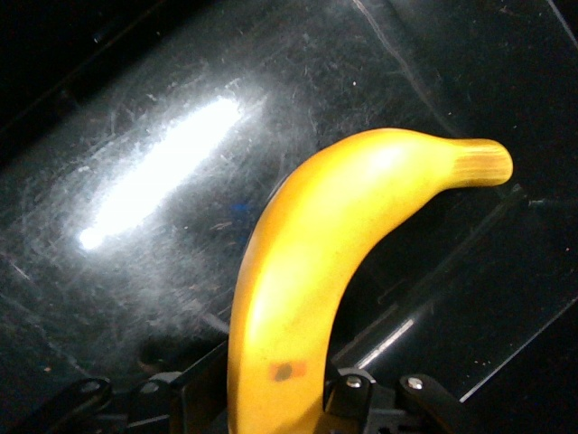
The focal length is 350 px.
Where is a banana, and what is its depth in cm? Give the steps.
Position in the image: (358, 189)
Edge pixels: (228, 405), (429, 136)
Apparent size = √((429 − 228)² + (405 − 136)²) = 336 px
Real size ≈ 10.7 cm
Distance = focal length × real size / apparent size = 350 × 10.7 / 336 = 11.1 cm
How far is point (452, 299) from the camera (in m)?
0.162
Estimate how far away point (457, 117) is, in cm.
15.5
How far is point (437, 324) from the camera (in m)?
0.162
